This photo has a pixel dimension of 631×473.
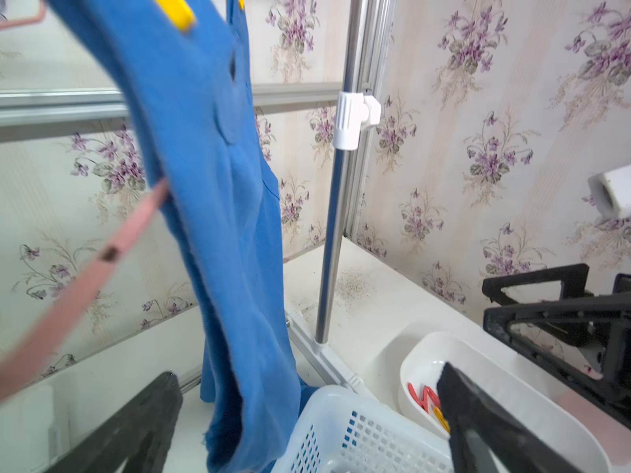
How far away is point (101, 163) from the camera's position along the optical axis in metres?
0.396

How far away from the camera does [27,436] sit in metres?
0.327

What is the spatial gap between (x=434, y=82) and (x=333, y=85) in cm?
22.1

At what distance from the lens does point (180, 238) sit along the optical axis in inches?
3.01

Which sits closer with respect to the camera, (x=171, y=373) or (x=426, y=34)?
(x=171, y=373)

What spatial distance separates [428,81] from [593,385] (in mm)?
598

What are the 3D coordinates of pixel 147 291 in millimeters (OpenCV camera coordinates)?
(-333, 101, 519)

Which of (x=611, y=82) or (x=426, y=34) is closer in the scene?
(x=611, y=82)

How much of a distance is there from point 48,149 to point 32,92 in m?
0.069

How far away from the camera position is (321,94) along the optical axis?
0.566 m

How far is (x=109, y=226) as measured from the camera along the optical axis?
434 millimetres

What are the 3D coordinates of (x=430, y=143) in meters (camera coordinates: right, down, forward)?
(0.268, -0.204, 0.624)

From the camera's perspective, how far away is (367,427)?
1.079ft

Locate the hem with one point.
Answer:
[248, 409]

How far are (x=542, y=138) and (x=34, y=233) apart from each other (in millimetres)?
833

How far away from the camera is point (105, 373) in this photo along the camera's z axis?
43.9 centimetres

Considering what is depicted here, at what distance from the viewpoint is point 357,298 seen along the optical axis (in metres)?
0.620

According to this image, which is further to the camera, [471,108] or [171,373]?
[471,108]
